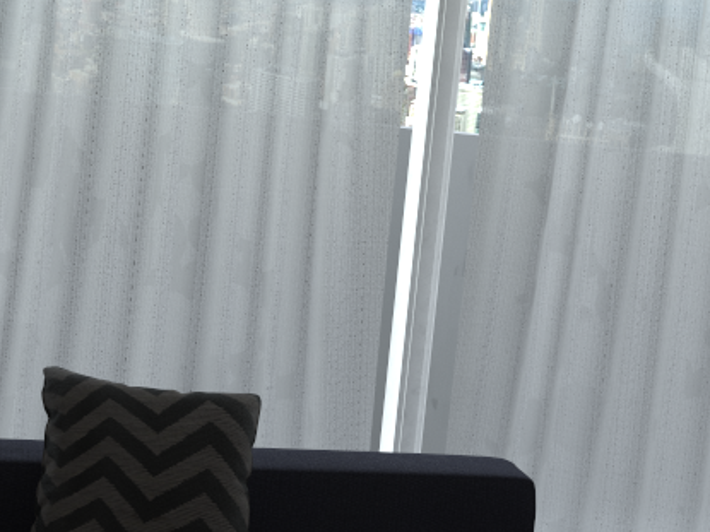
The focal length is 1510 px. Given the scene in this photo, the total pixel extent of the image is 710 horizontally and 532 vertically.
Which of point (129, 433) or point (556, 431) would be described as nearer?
point (129, 433)

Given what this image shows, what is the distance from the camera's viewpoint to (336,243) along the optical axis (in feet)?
11.8

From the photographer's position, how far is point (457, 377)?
3.64m

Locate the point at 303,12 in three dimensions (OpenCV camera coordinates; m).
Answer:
(-0.12, -0.59, 3.51)

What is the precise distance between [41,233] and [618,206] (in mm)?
1370

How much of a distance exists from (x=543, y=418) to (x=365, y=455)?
0.76m

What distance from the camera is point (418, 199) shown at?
146 inches

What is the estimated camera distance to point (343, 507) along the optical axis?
2984 millimetres

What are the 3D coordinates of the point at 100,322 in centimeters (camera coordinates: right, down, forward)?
(-58, 13, 350)

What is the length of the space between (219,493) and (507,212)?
47.4 inches

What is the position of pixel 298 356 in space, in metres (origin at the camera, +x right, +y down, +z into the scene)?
(-0.13, 0.21, 3.56)

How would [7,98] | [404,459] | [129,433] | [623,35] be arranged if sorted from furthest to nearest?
[623,35] → [7,98] → [404,459] → [129,433]

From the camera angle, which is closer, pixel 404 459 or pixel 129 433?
pixel 129 433

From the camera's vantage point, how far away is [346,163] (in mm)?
3570

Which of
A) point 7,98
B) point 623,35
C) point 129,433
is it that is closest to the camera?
point 129,433

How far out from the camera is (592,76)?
362cm

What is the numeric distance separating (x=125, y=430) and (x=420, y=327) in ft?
3.70

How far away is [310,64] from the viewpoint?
11.5ft

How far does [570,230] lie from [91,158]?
1.15 meters

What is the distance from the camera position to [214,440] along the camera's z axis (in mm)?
2816

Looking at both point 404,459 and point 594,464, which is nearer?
point 404,459

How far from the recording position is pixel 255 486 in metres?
2.94

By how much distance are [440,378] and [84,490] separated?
1355 millimetres
